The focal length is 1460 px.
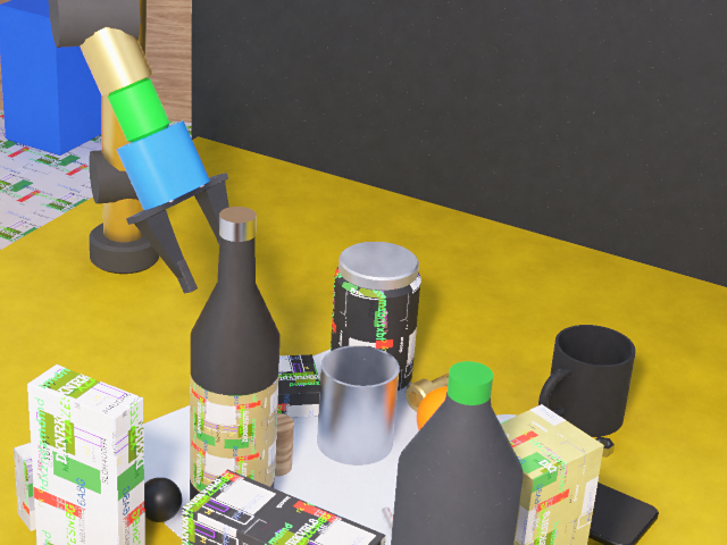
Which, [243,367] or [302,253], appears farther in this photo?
[302,253]

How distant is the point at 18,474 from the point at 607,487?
0.54m

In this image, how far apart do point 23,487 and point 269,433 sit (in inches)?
8.71

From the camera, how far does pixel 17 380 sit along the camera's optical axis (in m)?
1.50

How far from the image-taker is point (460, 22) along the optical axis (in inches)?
70.81

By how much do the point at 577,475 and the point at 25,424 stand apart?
0.59 meters

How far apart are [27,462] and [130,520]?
11.3 cm

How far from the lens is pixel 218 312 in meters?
1.21

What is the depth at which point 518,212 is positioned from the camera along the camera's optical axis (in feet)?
6.13

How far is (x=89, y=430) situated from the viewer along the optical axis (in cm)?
116.8

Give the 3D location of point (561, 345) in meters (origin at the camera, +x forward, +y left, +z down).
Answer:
(1.494, -0.203, 0.075)

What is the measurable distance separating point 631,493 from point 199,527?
44.2 cm

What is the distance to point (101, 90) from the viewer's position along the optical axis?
1250 millimetres

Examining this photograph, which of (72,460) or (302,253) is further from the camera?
(302,253)

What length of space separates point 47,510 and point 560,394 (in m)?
0.53

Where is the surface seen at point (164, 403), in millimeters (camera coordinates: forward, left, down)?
(1479, 201, 133)

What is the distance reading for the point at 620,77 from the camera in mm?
1726

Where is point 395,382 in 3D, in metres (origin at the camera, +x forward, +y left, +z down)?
(1.385, -0.031, 0.104)

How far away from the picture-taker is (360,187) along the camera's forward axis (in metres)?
1.95

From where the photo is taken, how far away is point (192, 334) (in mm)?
1234
